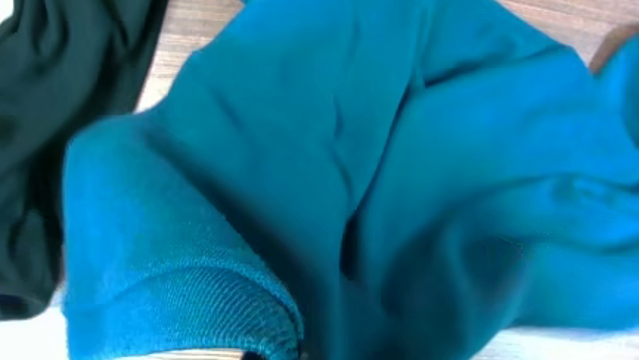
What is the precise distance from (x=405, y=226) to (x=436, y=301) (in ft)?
0.227

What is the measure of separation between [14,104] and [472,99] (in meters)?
0.360

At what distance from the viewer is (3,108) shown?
12.70 inches

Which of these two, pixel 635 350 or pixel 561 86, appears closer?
pixel 561 86

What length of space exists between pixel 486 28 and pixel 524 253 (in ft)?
0.652

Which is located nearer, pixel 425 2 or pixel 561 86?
pixel 425 2

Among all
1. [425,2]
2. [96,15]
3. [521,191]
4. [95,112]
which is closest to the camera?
[96,15]

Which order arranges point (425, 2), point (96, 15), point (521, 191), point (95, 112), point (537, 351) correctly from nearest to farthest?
point (96, 15) < point (95, 112) < point (425, 2) < point (521, 191) < point (537, 351)

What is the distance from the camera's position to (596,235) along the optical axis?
1.512 ft

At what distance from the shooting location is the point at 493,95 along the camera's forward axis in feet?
1.398

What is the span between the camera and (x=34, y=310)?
336 mm

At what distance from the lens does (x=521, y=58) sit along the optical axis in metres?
0.437

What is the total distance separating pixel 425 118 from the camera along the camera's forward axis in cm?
40.9

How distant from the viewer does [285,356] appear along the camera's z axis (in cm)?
8.2

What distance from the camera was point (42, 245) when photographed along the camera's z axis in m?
0.331

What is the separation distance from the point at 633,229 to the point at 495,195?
0.153 meters

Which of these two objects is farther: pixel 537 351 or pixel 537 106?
pixel 537 351

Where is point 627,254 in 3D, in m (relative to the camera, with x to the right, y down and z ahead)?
(0.289, 0.070, 0.465)

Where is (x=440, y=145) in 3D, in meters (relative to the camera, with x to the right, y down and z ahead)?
(0.102, -0.029, 0.416)

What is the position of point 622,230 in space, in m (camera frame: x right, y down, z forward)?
(0.285, 0.048, 0.467)

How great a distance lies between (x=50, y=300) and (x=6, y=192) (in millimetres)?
87

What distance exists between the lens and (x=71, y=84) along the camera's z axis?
32.9cm
